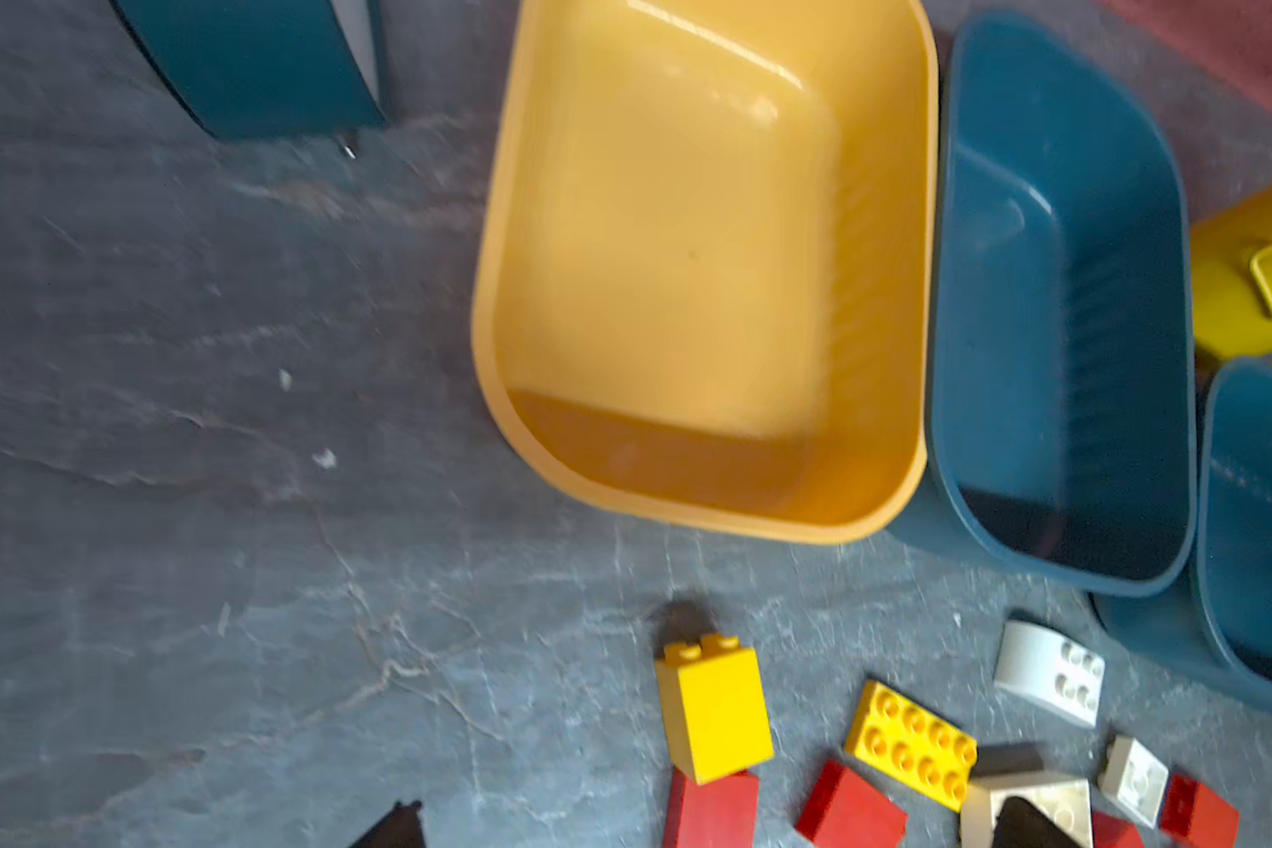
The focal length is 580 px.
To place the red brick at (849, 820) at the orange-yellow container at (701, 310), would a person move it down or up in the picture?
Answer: up
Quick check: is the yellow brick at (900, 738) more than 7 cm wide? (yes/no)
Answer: no
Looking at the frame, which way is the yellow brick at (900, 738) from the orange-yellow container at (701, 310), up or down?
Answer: down
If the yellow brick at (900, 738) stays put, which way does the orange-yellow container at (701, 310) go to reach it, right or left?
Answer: right
